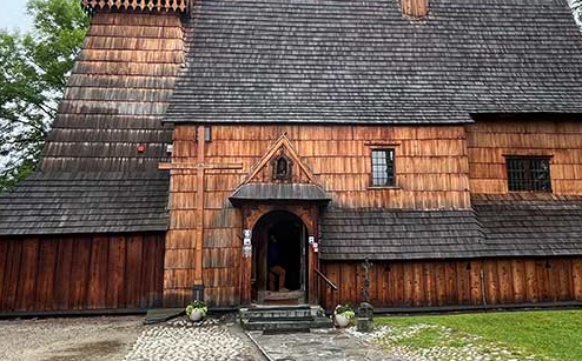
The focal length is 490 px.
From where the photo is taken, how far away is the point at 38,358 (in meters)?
9.79

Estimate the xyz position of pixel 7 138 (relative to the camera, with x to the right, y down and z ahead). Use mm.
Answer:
(-13633, -2196, 25788)

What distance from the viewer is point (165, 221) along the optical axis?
47.6ft

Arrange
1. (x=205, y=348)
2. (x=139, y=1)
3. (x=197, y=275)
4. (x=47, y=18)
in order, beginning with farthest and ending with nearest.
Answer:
1. (x=47, y=18)
2. (x=139, y=1)
3. (x=197, y=275)
4. (x=205, y=348)

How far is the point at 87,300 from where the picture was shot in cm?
1461

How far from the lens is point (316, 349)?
9.53 m

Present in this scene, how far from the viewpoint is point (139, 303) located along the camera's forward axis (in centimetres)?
1459

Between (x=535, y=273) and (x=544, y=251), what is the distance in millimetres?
698

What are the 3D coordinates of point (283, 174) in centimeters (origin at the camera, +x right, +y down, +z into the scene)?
(-16, -20, 1402)

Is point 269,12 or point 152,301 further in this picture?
point 269,12

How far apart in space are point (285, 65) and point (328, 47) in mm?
1728

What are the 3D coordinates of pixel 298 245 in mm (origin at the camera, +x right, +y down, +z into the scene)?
(327, 2087, 16597)

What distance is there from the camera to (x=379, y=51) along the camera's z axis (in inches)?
657

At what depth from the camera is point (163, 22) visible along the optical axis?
1692 centimetres

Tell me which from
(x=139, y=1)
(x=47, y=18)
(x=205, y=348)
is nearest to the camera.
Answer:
(x=205, y=348)

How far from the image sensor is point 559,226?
46.3 feet

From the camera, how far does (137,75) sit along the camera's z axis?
54.4 feet

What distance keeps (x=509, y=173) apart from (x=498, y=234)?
2.52 m

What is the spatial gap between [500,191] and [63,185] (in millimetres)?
13298

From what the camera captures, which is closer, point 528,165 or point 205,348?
point 205,348

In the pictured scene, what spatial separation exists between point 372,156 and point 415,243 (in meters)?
2.95

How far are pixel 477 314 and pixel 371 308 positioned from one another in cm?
295
